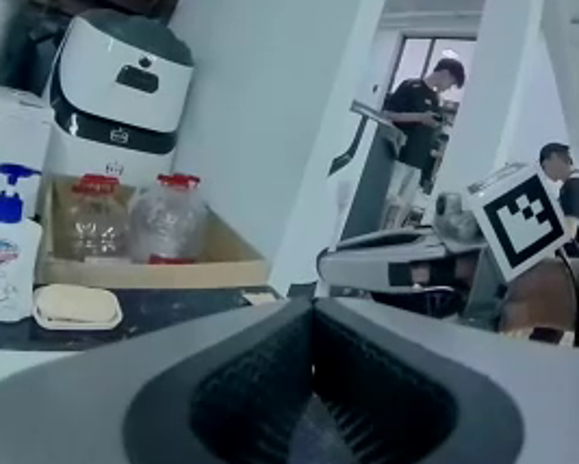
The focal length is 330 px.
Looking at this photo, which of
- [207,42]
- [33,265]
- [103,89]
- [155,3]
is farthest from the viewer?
[155,3]

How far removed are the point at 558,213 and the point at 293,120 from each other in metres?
0.82

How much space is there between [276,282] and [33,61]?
1844mm

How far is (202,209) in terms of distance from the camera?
1.17 m

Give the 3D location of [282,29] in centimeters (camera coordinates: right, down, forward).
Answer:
(-3.2, -69.9, 99.3)

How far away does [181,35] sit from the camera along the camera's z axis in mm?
1694

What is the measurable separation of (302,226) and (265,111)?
0.40m

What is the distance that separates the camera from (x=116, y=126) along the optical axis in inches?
44.59

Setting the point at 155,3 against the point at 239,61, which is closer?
the point at 239,61

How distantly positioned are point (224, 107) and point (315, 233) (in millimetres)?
630

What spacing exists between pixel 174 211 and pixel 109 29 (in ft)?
2.41

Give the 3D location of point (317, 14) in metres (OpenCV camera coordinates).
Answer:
(0.083, -0.678, 0.872)

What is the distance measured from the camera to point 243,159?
1.10 m

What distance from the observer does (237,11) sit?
1.23 metres

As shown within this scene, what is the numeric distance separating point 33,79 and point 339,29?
5.858 ft

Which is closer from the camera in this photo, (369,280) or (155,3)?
(369,280)

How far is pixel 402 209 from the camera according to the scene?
1.79 metres

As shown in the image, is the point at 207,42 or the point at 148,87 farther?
the point at 207,42

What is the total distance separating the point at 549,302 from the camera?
239mm

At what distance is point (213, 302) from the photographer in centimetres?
53.0

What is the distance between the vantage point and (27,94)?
0.91 m

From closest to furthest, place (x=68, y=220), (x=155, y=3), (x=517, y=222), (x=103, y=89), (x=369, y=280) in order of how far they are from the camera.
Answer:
(x=517, y=222), (x=369, y=280), (x=68, y=220), (x=103, y=89), (x=155, y=3)

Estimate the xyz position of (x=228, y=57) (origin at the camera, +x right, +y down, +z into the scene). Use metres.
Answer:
(-0.271, -0.725, 1.243)
